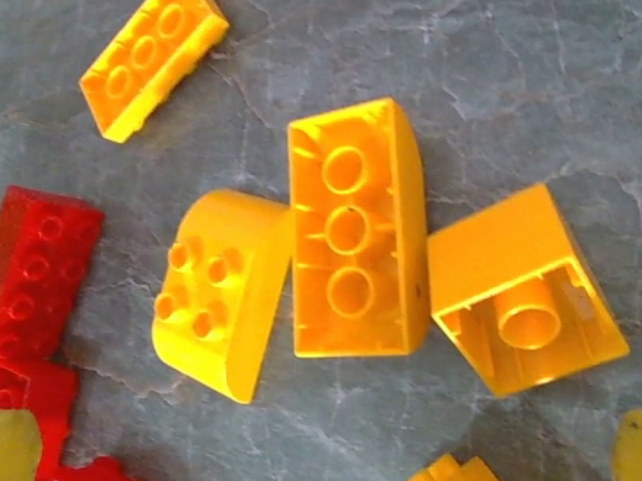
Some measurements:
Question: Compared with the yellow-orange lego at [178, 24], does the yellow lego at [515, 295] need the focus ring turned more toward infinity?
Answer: no

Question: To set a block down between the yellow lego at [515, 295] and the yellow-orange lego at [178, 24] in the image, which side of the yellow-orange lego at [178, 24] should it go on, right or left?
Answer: right

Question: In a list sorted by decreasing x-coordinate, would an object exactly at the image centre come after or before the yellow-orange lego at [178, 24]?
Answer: before

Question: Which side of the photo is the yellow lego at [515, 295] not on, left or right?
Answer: left

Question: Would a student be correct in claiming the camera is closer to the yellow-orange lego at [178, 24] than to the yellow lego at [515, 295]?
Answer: no

